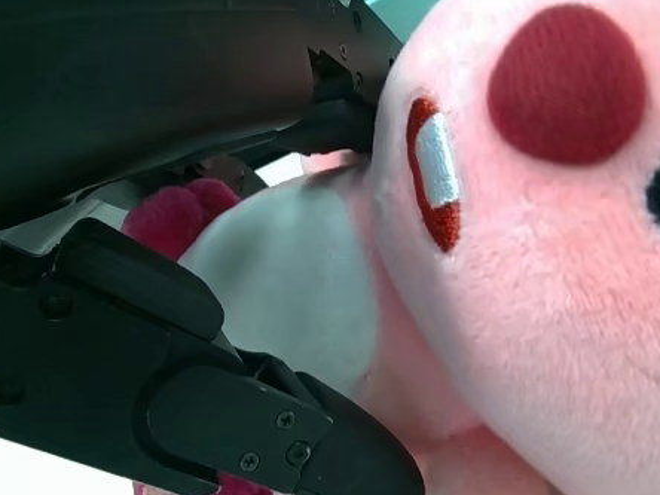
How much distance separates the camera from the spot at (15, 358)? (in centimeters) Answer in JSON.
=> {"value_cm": 7.4}
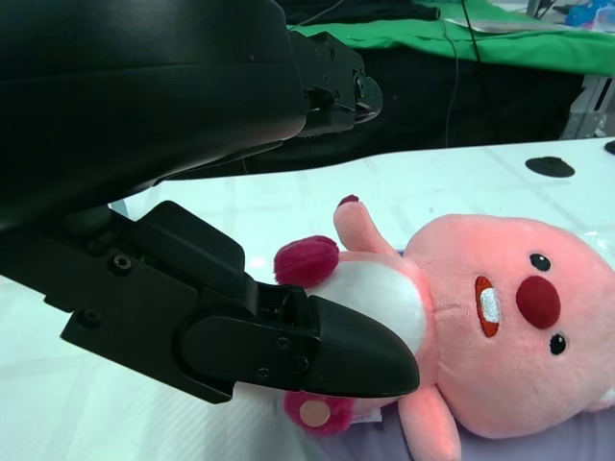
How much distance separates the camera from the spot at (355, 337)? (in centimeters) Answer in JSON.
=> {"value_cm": 10.0}
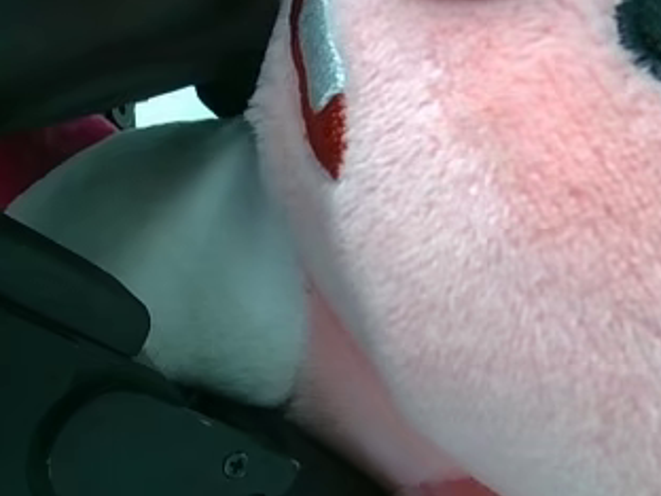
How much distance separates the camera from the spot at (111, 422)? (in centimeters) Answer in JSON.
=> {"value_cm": 8.3}
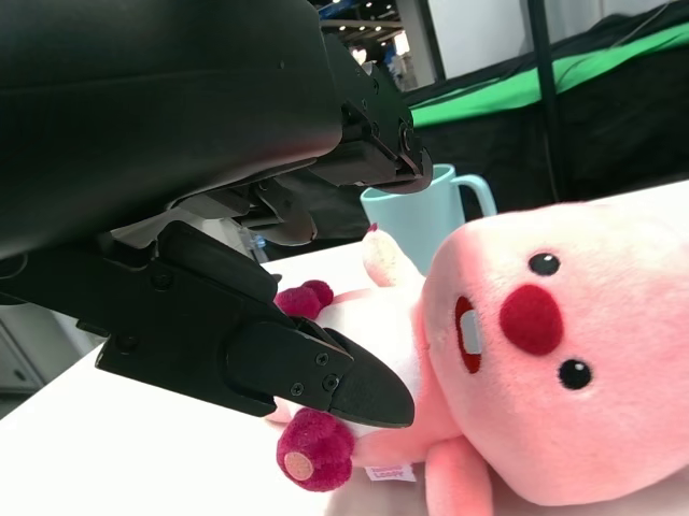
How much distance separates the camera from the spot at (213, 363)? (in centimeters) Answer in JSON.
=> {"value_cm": 9.2}
